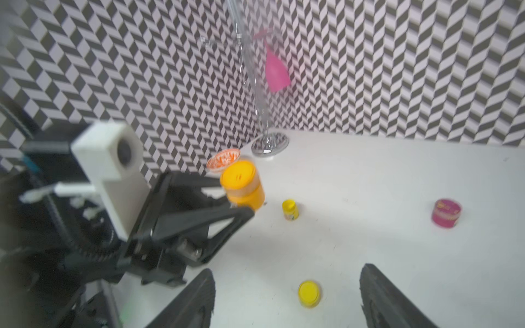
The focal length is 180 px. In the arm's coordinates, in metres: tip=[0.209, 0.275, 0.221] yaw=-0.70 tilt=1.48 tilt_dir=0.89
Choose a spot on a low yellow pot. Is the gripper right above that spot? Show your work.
Low yellow pot: at (309, 294)
Spot straight below the gripper: below the image
Offset right in the image ~ 0.000 m
Offset up in the image ~ 0.087 m
Image right, in the arm's axes = (cos(yaw), sin(yaw)) = (cos(-0.70), sin(-0.70)) = (0.765, -0.644)
Image up, in the arm's axes = (-sin(yaw), cos(yaw)) = (0.644, 0.765)
Move = offset right * image right + offset up * image up = 0.000 * (0.765, -0.644) + 0.087 * (0.644, 0.765) = (0.056, 0.067) m
Target = tip + move = (0.209, 0.275) + (0.056, 0.067) = (0.265, 0.342) m
Length of the move = sqrt(0.056**2 + 0.067**2) = 0.087 m
Lined up (within 0.02 m)? 0.087 >= 0.02, so no
